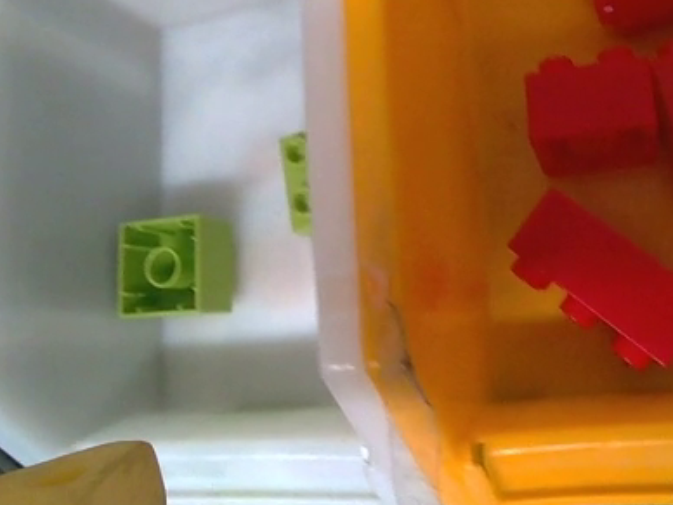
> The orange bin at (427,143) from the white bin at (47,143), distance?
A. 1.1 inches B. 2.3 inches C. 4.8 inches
C
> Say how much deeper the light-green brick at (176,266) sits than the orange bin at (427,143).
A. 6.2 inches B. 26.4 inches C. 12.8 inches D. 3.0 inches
D
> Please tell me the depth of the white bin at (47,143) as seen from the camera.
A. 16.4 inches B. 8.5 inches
B
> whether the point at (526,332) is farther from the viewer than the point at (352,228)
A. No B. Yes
B
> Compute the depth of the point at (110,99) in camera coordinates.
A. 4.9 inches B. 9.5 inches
B
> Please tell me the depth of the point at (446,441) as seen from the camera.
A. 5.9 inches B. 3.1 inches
A
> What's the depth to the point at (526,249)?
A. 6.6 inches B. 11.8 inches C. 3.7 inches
A
